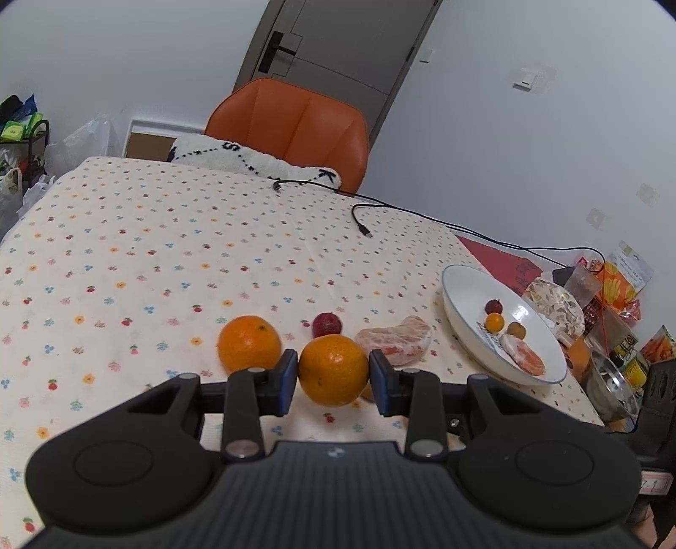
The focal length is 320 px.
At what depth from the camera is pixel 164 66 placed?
1.10m

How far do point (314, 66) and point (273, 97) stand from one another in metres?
0.82

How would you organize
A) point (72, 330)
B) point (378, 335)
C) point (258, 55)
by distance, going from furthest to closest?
point (258, 55) → point (378, 335) → point (72, 330)

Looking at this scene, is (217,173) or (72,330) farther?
(217,173)

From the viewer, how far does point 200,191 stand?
0.38 m

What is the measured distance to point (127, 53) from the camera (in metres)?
0.96

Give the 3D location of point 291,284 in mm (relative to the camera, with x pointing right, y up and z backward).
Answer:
(-41, -2, -294)

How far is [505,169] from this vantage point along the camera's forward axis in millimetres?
1019

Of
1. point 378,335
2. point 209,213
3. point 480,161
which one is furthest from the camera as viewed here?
point 480,161

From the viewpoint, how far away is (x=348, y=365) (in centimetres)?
14.0

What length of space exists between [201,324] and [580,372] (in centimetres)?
57.1

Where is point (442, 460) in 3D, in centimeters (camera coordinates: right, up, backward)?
(2.3, -3.8, -5.7)

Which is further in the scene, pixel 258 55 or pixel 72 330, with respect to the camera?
pixel 258 55

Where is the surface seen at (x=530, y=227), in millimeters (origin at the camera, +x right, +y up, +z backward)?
(677, 189, -932)

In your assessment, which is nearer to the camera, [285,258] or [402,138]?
[285,258]

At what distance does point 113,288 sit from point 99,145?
1.36 m

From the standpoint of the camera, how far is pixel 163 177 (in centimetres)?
37.1

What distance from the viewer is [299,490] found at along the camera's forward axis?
48 mm

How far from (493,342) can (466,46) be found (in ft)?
5.06

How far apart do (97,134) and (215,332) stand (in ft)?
4.74

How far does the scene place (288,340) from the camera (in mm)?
236

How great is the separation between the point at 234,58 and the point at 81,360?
1622mm

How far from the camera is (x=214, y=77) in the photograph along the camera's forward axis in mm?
1246
